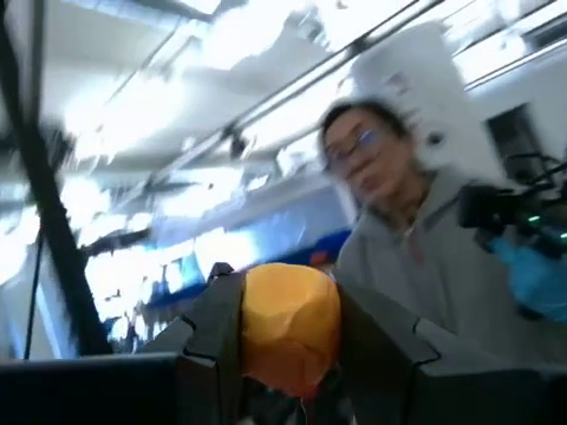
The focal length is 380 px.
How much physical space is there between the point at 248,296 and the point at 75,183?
4.327 meters

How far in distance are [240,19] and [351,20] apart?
3.434 ft

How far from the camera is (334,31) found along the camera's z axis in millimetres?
3076

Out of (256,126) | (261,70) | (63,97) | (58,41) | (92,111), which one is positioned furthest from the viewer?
(256,126)

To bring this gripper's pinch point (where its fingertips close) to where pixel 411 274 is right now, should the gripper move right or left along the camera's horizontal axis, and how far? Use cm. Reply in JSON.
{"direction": "right", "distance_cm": 19.5}

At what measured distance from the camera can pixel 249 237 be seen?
434.3 cm

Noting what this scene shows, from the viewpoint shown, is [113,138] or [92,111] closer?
[92,111]

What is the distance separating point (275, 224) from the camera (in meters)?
4.367

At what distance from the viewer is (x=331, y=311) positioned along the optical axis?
0.283 feet

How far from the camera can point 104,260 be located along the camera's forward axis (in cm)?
406.1

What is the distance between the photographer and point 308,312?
82 millimetres

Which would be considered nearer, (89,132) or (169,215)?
(89,132)

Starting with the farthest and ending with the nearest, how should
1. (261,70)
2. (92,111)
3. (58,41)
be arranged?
(261,70) > (92,111) > (58,41)

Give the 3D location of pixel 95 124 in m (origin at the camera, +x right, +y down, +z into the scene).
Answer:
(-1.666, -0.778, 3.249)

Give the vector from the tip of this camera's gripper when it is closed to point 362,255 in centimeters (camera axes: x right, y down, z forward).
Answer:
(13.0, 5.3, 55.0)

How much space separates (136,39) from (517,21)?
10.603 ft

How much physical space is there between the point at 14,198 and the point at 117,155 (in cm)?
104.7

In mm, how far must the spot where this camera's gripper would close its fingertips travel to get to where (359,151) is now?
543

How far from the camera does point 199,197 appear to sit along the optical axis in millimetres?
4372

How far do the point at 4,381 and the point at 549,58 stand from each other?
4609 millimetres

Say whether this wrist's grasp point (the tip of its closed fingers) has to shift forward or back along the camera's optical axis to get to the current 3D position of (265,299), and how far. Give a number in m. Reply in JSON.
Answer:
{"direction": "back", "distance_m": 0.026}

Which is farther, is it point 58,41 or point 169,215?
point 169,215

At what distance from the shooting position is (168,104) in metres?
3.388

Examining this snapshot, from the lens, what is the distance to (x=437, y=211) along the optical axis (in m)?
0.597

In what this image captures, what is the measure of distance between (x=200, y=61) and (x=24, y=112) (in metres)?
2.829

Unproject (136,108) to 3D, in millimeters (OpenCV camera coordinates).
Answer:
(-1283, -911, 3237)

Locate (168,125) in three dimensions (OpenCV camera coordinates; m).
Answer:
(-1.141, -0.857, 3.700)
